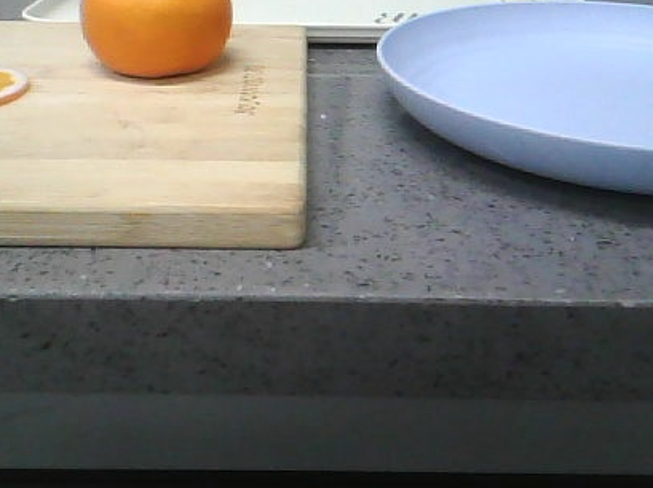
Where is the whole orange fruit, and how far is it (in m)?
(147, 13), 0.356 m
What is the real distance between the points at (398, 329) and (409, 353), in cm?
1.0
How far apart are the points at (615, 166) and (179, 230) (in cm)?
15.3
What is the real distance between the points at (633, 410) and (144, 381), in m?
0.175
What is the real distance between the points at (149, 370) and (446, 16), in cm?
27.7
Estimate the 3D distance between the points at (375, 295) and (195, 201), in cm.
6.8
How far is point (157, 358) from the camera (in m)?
0.253
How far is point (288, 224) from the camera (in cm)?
26.3
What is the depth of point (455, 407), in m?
0.284
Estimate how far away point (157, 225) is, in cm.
26.3
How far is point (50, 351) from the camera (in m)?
0.252
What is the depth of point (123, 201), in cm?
26.2
